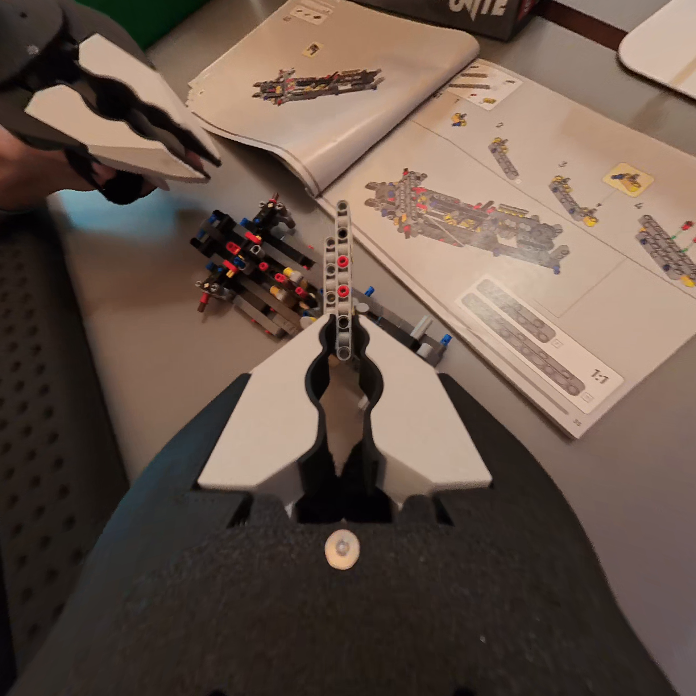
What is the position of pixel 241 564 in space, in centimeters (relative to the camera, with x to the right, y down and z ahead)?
(-1.7, 3.5, 4.8)

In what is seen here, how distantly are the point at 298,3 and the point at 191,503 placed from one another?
0.526 meters

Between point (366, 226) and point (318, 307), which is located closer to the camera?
point (318, 307)

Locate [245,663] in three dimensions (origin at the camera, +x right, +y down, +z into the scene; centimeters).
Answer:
(-1.4, 4.2, 3.8)

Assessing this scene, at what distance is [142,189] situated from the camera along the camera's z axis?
240mm

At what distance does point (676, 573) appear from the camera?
14.2cm

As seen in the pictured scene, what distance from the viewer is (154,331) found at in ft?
0.841

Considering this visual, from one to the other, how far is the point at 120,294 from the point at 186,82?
0.929 feet

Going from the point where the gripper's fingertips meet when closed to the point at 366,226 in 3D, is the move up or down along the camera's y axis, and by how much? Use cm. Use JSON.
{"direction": "up", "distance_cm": 8.2}

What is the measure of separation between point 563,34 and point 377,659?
0.415 meters

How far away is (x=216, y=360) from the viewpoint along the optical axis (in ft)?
0.769

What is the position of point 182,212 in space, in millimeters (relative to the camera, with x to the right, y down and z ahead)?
(-166, -136, 292)

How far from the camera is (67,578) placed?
7.34 inches

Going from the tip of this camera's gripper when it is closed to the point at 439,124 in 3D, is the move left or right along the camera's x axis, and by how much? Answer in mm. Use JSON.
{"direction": "right", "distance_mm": 78}

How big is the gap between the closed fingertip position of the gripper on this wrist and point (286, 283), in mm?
60

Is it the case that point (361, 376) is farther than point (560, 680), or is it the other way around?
point (361, 376)

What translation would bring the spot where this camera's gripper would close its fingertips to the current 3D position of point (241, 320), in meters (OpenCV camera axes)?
(-0.086, -0.007, 0.088)

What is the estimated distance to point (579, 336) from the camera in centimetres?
17.9

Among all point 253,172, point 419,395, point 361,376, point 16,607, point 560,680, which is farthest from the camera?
point 253,172

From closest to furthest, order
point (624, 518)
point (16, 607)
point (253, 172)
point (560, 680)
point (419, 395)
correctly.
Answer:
point (560, 680) → point (419, 395) → point (624, 518) → point (16, 607) → point (253, 172)

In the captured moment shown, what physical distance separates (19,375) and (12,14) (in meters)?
0.244

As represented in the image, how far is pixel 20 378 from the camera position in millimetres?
245

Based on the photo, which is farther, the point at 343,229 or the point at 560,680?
the point at 343,229

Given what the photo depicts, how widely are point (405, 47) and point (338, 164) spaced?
146mm

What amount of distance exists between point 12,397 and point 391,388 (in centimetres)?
32.8

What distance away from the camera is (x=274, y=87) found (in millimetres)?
311

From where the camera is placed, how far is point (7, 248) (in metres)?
0.300
